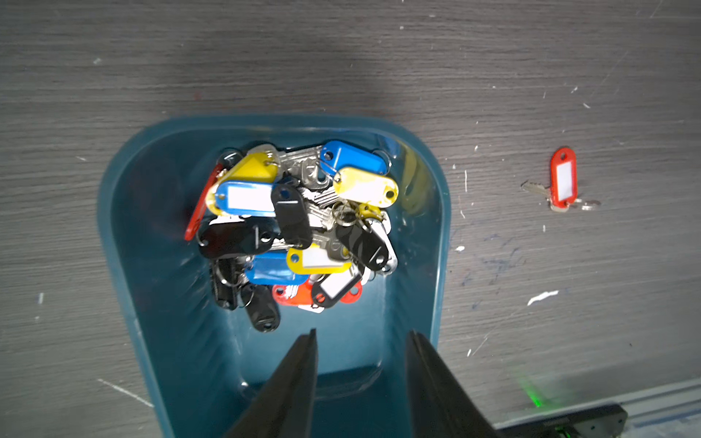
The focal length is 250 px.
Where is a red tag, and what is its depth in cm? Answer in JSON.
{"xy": [563, 163], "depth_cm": 20.1}
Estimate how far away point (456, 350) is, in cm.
24.7
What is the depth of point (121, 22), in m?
0.14
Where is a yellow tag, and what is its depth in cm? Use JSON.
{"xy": [310, 260], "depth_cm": 17.4}
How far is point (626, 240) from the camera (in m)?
0.24
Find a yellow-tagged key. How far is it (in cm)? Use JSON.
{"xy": [359, 186], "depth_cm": 16.7}
